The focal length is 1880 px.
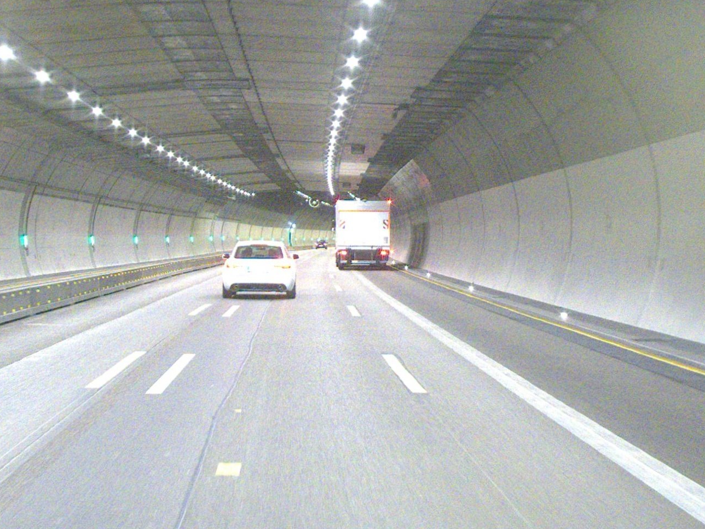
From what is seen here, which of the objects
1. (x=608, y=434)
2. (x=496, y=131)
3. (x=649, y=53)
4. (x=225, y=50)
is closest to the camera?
(x=608, y=434)

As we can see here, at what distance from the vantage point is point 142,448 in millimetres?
13363

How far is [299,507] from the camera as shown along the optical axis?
10.6 meters

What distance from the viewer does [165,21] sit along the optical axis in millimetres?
32501

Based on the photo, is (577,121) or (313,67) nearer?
(577,121)

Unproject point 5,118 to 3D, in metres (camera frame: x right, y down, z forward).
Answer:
(-9.66, -4.04, 51.97)

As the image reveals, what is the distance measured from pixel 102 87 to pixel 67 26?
12.6 m

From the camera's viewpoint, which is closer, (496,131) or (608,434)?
(608,434)

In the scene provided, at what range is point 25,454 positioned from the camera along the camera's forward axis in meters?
13.0

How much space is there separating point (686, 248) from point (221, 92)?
22015 millimetres

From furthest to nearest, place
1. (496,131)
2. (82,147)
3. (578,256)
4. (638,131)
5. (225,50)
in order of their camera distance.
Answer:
(82,147) > (496,131) > (578,256) > (225,50) > (638,131)

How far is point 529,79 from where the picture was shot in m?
40.1

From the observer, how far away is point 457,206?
261ft

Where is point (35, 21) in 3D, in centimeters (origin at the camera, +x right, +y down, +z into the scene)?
(-535, -408, 3152)

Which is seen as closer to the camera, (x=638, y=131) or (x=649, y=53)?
(x=649, y=53)

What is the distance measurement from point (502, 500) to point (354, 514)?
106cm

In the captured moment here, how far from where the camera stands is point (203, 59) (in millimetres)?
39884

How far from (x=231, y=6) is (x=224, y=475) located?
19.5 m

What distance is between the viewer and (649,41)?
27763 millimetres

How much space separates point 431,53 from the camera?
37296mm

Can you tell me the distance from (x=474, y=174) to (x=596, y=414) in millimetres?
49667

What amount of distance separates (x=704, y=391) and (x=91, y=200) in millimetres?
62011

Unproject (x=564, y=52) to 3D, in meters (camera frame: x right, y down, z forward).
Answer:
(3.83, -3.82, 34.08)
